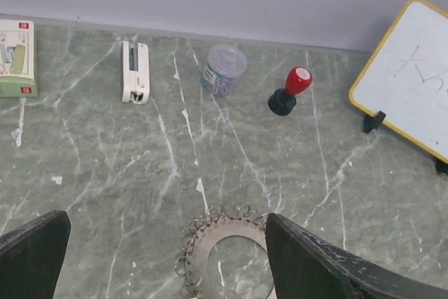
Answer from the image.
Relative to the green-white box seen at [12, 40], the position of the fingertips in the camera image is lower.
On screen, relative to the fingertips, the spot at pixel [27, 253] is lower.
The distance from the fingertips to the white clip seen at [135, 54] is 430 mm.
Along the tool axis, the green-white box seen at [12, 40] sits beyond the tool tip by 353 mm.
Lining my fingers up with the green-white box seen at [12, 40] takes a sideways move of 226 mm left.
